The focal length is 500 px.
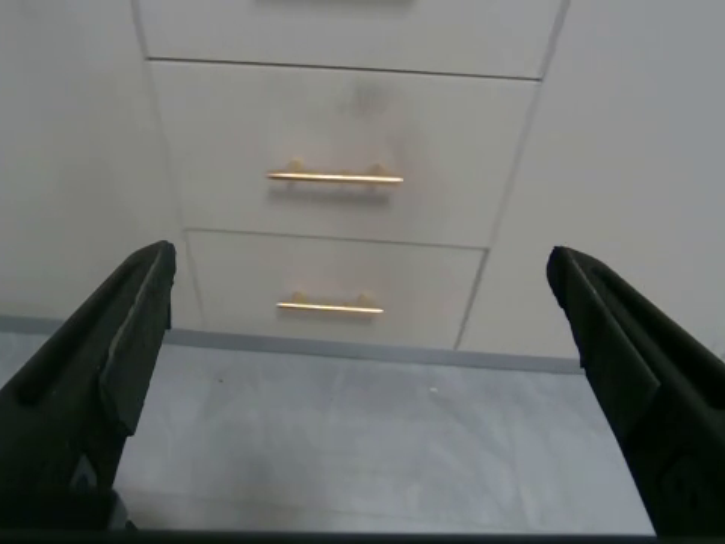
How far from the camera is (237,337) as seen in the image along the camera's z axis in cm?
85.3

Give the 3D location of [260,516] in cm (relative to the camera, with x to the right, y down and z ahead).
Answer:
(-14.2, 33.9, 68.0)

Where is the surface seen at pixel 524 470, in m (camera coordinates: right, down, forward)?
(0.238, 0.294, 0.750)

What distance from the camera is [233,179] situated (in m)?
0.59

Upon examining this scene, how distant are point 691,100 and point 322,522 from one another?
67.3cm

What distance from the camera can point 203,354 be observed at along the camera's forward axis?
2.721 ft

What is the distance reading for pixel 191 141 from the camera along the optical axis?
0.56 m

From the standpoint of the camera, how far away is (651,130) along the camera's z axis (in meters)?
0.56

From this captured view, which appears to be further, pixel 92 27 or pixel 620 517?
pixel 620 517

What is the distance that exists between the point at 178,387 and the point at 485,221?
0.54 metres

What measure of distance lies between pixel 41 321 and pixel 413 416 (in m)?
0.65

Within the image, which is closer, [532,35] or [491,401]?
[532,35]

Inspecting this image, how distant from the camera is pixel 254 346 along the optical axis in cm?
84.8

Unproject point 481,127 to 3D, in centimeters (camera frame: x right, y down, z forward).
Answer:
(12.8, -15.8, 55.2)

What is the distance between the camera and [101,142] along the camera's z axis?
560 mm

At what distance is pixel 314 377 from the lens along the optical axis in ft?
2.69

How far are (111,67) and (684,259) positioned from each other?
744 mm

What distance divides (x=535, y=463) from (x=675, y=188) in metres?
0.43

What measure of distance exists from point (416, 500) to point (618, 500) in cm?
29.1

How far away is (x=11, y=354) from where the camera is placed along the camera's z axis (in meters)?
0.81
